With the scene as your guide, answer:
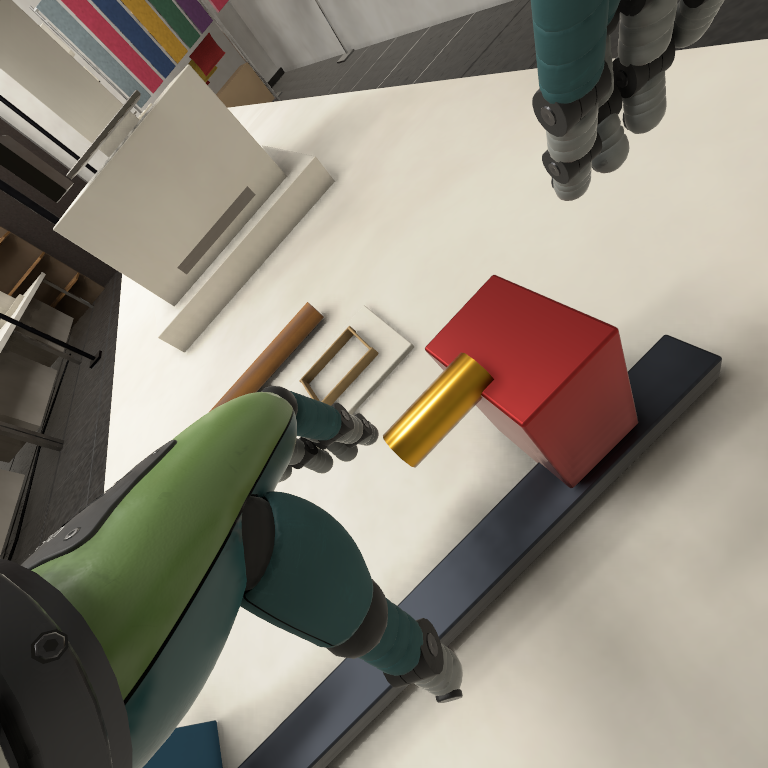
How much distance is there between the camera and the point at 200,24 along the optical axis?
4979mm

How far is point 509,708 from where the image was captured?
224 mm

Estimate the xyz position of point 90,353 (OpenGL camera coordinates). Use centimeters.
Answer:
(-386.0, 40.1, -490.3)

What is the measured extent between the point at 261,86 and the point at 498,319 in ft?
24.035

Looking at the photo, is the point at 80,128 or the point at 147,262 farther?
the point at 80,128

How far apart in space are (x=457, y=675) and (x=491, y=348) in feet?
0.461

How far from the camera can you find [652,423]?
22.9 centimetres

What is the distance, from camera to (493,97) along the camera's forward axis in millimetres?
565

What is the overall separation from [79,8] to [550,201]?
22.962 feet

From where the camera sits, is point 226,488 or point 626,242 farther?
point 626,242

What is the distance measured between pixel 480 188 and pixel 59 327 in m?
7.286

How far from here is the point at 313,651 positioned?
1.026 ft

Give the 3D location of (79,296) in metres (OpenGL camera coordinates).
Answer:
(-5.348, 1.537, -6.548)

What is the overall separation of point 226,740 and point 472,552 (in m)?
0.282

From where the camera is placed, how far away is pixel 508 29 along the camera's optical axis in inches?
94.94

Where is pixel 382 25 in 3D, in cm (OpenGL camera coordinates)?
(-1.5, 359.8, -374.2)

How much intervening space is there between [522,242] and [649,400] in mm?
226

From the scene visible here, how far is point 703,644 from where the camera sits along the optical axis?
0.193 metres

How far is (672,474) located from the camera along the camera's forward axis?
23.2 cm

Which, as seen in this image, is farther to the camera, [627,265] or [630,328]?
[627,265]

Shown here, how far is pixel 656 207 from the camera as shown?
324mm

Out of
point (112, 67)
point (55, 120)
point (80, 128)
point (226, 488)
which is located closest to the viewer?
point (226, 488)

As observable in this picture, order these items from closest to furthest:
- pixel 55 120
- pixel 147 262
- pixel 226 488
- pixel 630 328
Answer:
1. pixel 226 488
2. pixel 630 328
3. pixel 147 262
4. pixel 55 120
